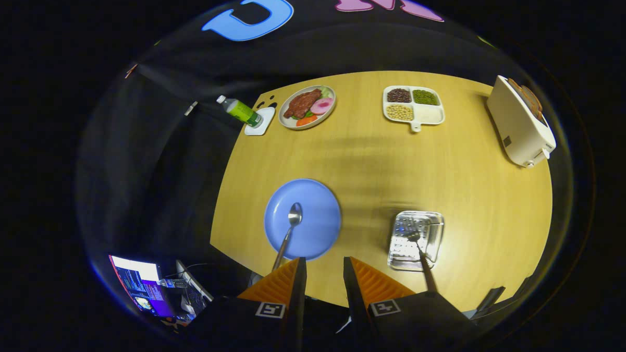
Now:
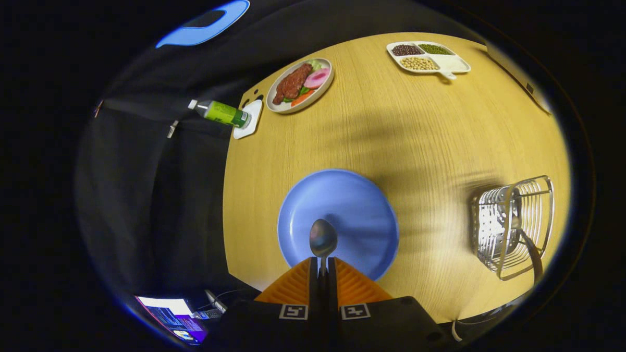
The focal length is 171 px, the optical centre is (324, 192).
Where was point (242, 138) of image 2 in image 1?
[251, 135]
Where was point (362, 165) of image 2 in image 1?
[331, 181]
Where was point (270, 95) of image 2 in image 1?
[282, 108]
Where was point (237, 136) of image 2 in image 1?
[247, 132]
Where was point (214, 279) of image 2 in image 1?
[188, 251]
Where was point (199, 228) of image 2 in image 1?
[189, 201]
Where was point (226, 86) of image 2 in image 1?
[247, 84]
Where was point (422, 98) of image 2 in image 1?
[388, 142]
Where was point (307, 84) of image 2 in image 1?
[313, 109]
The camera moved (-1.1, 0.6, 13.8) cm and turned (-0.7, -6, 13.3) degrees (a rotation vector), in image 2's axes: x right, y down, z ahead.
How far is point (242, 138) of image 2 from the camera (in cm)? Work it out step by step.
Same point in image 1: (251, 135)
Lens distortion: too large to triangulate
Depth by eye ≈ 46.5 cm
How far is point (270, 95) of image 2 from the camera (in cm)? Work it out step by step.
Same point in image 1: (282, 108)
Lens distortion: too large to triangulate
Depth by eye ≈ 37.9 cm
